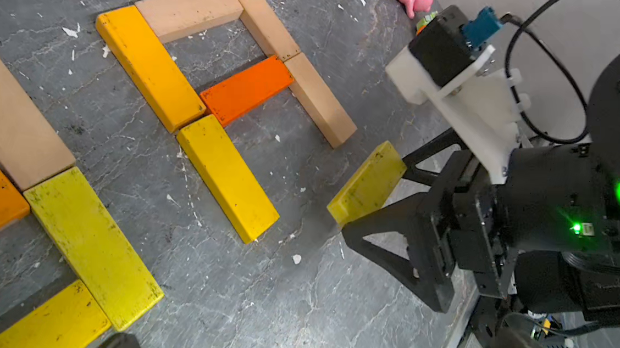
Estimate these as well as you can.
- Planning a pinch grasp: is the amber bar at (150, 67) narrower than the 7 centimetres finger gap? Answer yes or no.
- Yes.
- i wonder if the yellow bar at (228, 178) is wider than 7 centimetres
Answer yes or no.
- No.
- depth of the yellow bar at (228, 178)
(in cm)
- ~26.7 centimetres.
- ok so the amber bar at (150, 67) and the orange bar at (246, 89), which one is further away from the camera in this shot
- The orange bar.
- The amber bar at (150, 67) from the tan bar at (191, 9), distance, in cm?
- ~6.7 centimetres.
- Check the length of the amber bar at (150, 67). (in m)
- ~0.092 metres.
